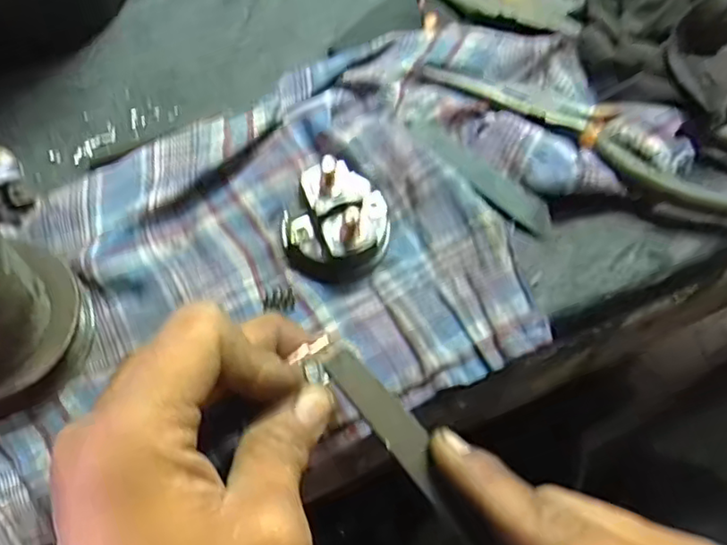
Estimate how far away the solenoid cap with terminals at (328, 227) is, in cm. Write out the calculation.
Edge pixels: (335, 155), (335, 284)
Real size ≈ 5.5 cm
Size in the image = 284 - 155 = 129 px
Focal length ≈ 630 px
Distance = focal length × real size / size in the image = 630 × 5.5 / 129 = 26.9 cm
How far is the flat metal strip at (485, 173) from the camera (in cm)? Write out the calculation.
Edge pixels: (409, 121), (546, 234)
Real size ≈ 8.0 cm
Size in the image = √((546 - 409)² + (234 - 121)²) = 178 px
Distance = focal length × real size / size in the image = 630 × 8.0 / 178 = 28.3 cm
